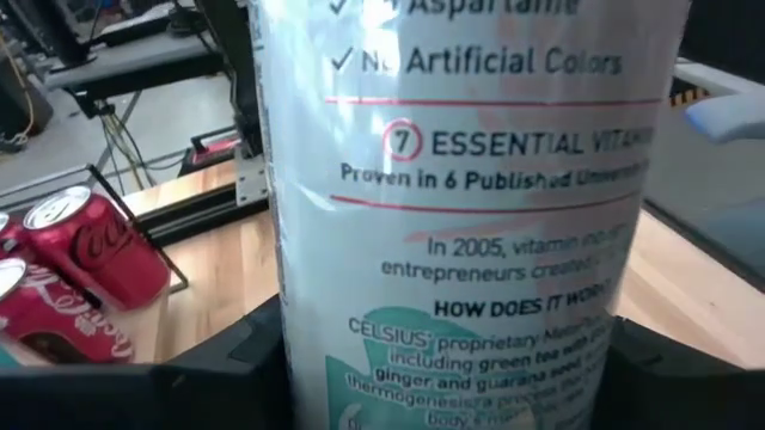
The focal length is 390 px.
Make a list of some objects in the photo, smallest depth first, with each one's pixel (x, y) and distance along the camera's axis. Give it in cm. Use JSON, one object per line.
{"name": "red Coca-Cola can", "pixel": [38, 311], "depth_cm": 27.0}
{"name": "red Coca-Cola can", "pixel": [14, 241], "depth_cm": 32.2}
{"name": "red Coca-Cola can", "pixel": [78, 229], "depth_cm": 32.6}

